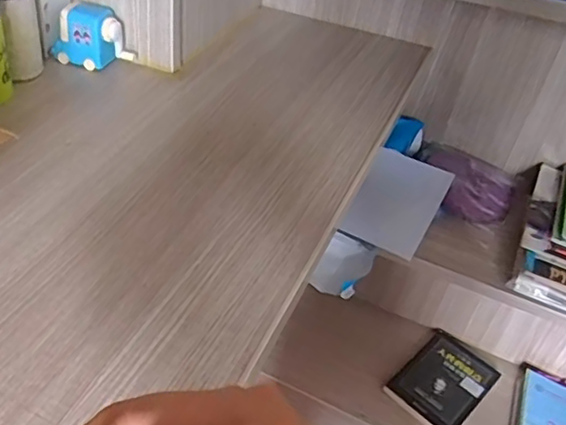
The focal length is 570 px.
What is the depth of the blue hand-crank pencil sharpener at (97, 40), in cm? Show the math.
Edges: (50, 53), (134, 53)
True size: about 11.2 cm
Apparent size = 134 - 50 = 84 px
Distance = focal length * true size / apparent size = 570 * 11.2 / 84 = 76.0 cm
